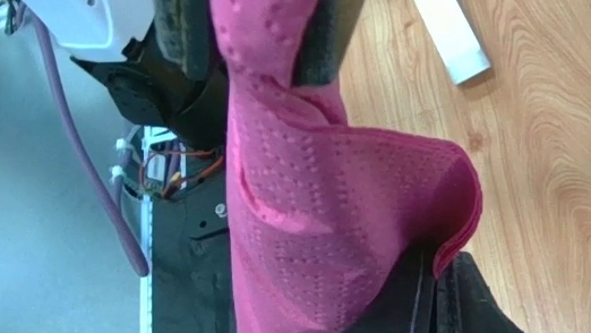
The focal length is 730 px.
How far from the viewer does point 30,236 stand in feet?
2.279

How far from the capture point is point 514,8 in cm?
54.4

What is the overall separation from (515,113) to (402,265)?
0.405 meters

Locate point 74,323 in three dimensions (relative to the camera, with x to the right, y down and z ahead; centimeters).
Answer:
(-17.1, 12.5, 61.8)

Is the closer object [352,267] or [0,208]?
[352,267]

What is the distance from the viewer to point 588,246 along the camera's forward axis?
0.432m

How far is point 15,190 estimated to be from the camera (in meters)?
0.735

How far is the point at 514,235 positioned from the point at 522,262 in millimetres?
20

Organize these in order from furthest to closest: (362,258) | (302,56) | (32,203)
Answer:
(32,203), (362,258), (302,56)

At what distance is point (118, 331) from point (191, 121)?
17.1 centimetres

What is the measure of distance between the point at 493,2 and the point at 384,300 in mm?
489

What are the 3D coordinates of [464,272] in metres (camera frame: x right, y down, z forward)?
(0.031, 0.019, 0.129)

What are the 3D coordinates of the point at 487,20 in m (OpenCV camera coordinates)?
(0.149, -0.113, 0.552)

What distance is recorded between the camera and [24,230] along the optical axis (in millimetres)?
702

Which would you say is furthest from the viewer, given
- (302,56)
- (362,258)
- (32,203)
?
(32,203)

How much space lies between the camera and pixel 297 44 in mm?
69

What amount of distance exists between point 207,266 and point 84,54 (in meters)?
0.175

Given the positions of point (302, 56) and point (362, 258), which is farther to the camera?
point (362, 258)

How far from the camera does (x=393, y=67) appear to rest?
0.578 m

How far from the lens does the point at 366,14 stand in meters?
0.619

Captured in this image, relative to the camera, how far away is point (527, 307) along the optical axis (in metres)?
0.435

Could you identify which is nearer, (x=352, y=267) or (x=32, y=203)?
(x=352, y=267)

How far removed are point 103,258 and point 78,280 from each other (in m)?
0.026
